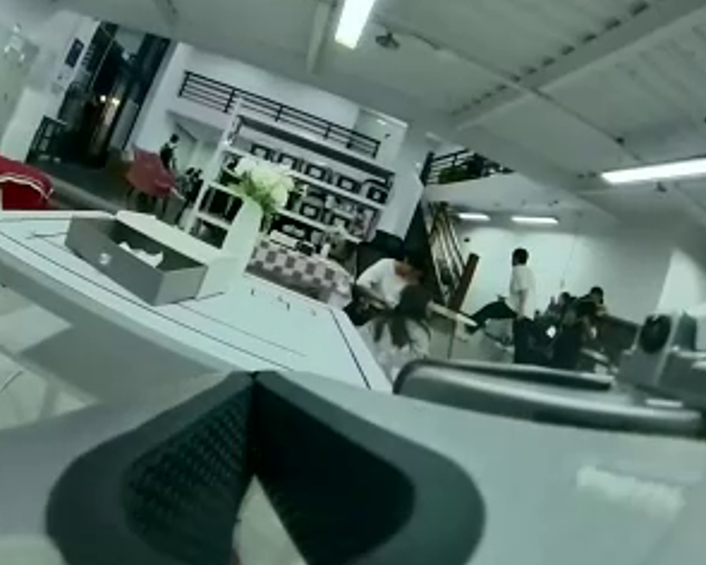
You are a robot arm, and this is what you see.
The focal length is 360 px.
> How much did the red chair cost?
I can't tell the chair's price from a photo.
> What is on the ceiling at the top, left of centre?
A lit fluorescent light.
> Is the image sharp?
No, it looks soft and blurry, especially in the background.
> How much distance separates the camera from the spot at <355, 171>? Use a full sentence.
The spot at <355, 171> lies at roughly 3.65 m from the camera.
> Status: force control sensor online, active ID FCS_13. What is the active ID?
The active ID is FCS_13.
